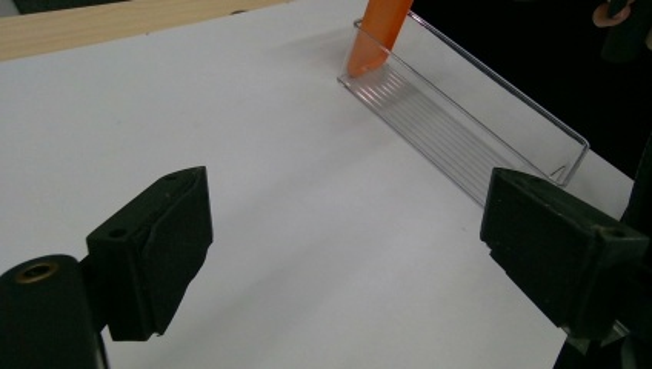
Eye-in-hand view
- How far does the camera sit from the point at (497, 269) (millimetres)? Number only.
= 309
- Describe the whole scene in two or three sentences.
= Two black gripper fingers reach in from the left and right over a mostly bare white tabletop. Near the top, a long, clear rack with a ridged base and a metal rim holds an orange object upright at one end. A light wooden strip runs along the upper left, and the area at the upper right is dark.
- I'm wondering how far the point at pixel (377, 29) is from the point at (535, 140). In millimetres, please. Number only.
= 239
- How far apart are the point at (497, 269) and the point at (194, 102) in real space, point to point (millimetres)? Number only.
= 332
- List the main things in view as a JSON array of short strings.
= ["white tabletop", "clear rack with a metal rim", "orange object", "two black gripper fingers", "light wooden strip"]
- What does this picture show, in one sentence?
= It shows an open black gripper above a white surface, with a narrow transparent rack holding an orange object beyond it.
